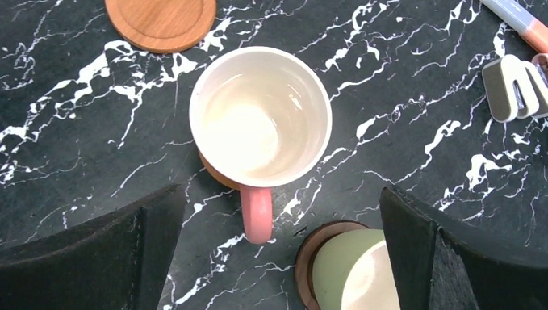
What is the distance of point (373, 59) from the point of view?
336 mm

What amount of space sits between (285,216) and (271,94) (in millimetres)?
109

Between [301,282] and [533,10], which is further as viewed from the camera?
[533,10]

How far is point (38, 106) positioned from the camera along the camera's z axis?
0.938ft

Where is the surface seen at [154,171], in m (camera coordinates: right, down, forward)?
(-0.097, 0.013, 0.294)

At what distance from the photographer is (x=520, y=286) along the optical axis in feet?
0.179

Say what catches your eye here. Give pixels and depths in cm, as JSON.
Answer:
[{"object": "green cup", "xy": [361, 284], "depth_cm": 30.8}, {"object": "pink cup", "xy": [260, 119], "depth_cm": 29.9}, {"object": "dark coaster", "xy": [304, 266], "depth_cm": 29.8}, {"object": "marker", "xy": [517, 14], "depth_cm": 35.3}]

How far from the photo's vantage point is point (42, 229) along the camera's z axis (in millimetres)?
277

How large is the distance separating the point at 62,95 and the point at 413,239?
0.949 ft

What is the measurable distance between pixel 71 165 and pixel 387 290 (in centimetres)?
28.2

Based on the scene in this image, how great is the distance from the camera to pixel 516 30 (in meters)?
0.360

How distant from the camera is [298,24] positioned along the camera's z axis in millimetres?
328

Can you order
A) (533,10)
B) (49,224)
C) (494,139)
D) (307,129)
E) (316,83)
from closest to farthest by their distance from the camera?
(316,83) → (307,129) → (49,224) → (494,139) → (533,10)

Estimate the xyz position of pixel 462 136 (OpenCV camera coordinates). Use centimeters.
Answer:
(19.2, -1.9, 34.3)

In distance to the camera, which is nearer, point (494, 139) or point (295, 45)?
point (295, 45)

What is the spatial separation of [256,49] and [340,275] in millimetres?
144

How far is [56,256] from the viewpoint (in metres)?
0.076

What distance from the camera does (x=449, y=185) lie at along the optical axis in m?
0.335
